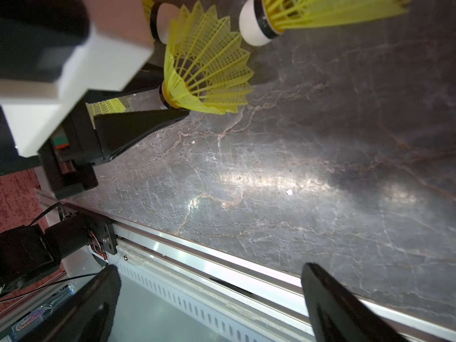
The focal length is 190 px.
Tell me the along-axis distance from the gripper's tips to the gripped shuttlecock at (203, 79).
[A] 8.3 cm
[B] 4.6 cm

A

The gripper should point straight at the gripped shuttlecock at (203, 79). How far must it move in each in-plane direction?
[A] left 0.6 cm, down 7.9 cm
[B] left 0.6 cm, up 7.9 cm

B

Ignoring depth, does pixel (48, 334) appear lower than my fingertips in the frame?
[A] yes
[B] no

A

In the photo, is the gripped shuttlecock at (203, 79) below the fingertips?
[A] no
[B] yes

A

